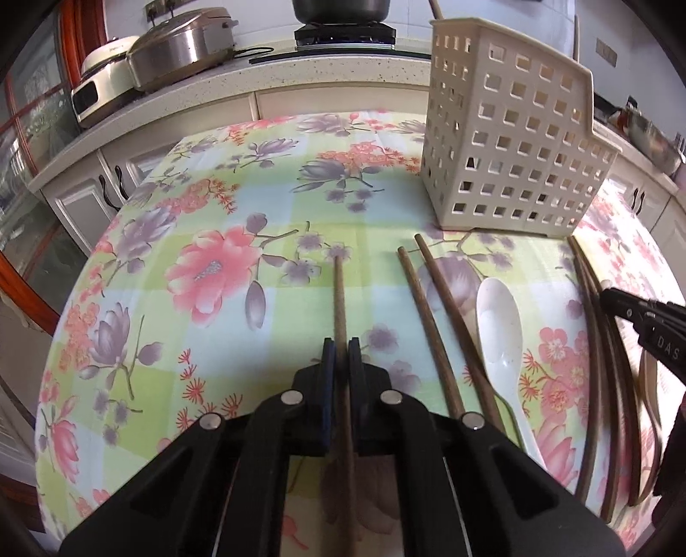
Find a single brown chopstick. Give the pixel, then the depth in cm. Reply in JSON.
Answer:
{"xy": [340, 291], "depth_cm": 15.6}

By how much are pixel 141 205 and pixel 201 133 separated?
0.663 feet

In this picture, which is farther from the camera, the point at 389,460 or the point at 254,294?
the point at 254,294

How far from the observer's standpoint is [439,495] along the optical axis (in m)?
0.04

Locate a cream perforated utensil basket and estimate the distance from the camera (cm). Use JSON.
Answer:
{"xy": [514, 142], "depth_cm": 11.8}

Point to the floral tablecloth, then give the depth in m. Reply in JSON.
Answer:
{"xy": [223, 274], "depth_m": 0.167}

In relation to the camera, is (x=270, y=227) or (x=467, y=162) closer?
(x=467, y=162)

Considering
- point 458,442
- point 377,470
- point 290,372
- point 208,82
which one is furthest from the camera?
point 208,82

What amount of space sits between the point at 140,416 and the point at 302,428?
0.390 ft

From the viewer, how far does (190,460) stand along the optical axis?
5.2 cm

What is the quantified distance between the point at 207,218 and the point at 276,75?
0.818 feet

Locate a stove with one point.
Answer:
(343,31)

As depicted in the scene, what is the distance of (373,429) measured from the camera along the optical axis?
7.0 cm

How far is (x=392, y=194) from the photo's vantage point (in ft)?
0.70

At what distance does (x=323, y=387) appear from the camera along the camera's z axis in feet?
0.28

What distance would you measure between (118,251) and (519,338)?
1.078 feet

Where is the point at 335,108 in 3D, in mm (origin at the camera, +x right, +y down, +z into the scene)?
(-10, -266, 345)

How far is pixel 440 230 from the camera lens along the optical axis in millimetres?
185

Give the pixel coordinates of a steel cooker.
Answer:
[180,46]

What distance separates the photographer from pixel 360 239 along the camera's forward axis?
0.594 ft

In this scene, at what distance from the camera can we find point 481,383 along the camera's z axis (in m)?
0.12

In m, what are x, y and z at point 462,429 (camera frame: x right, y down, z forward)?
(0.035, 0.043, 0.062)

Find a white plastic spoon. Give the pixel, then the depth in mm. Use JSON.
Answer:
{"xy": [499, 325], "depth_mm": 119}
